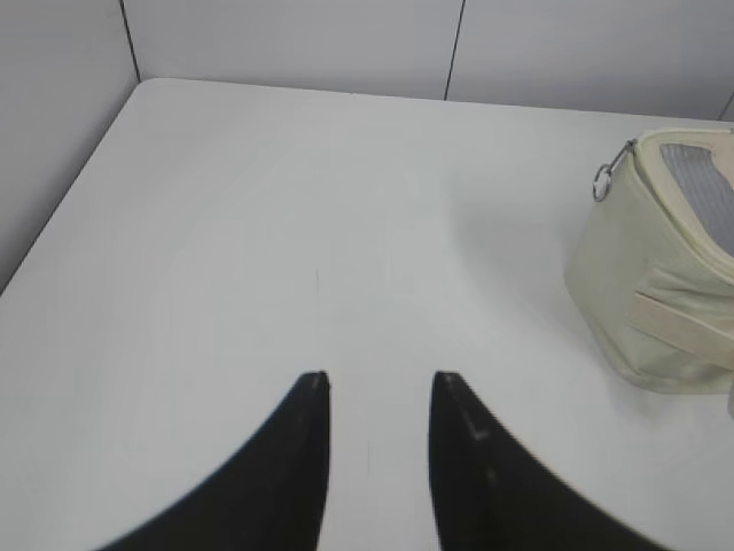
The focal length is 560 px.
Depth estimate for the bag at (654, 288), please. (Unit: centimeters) Somewhere near 33.0 centimetres.
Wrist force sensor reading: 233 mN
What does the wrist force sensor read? 233 mN
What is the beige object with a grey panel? It looks like a fabric bag or pouch.
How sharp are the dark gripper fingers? Blurry, out of focus
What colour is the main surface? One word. White
